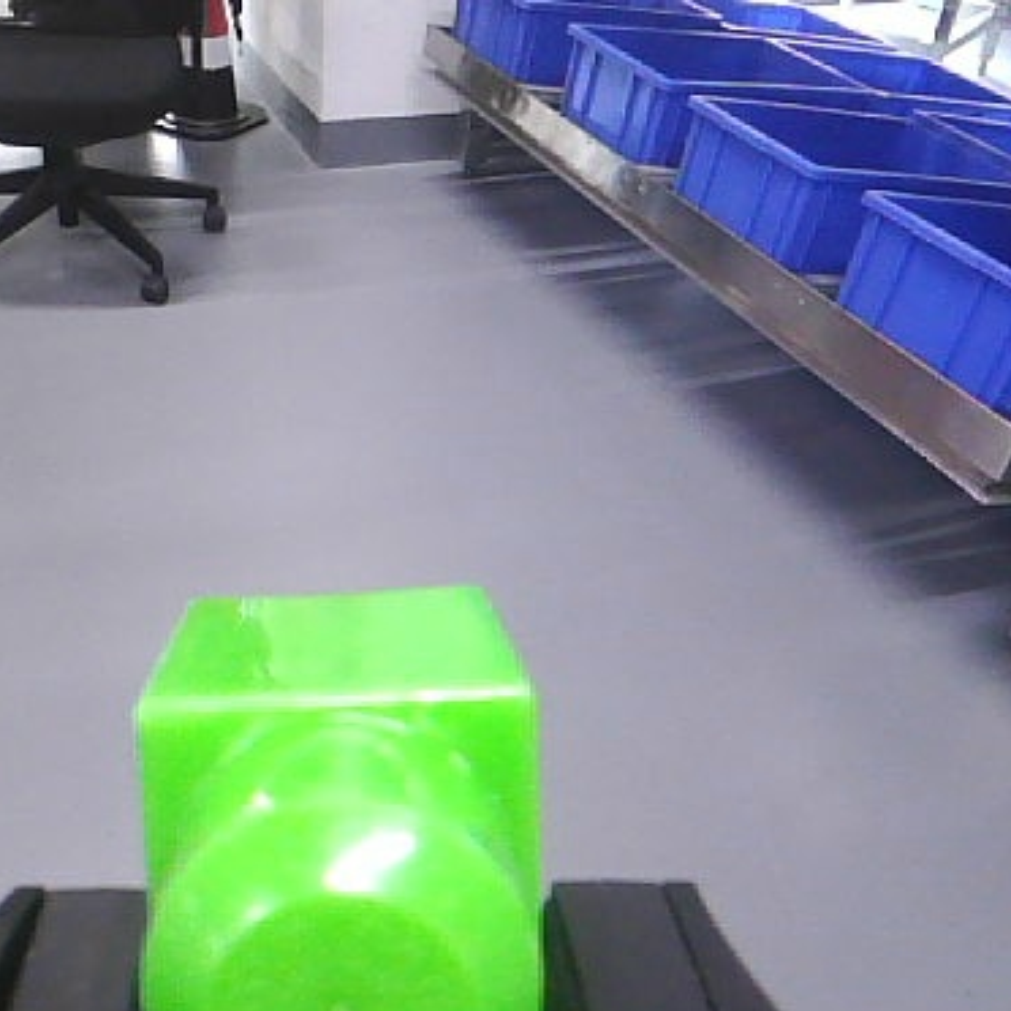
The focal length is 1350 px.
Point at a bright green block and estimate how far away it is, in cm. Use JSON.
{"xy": [338, 789], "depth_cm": 9.5}
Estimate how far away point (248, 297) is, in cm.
253.5
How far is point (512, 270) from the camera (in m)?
2.652
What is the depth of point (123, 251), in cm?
267.0
